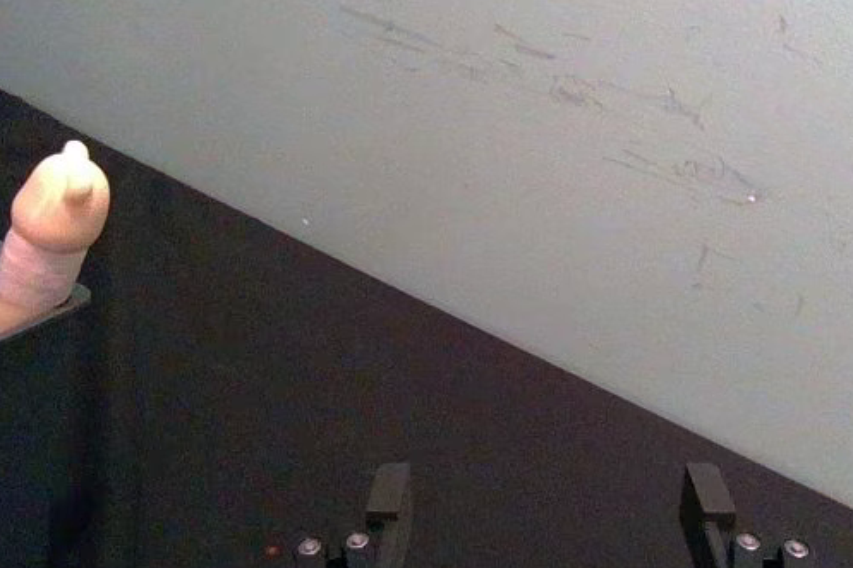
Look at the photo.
The spoon handle at (47, 241) sits 14cm from the camera.
The estimate for the length of the spoon handle at (47, 241) is 5cm.
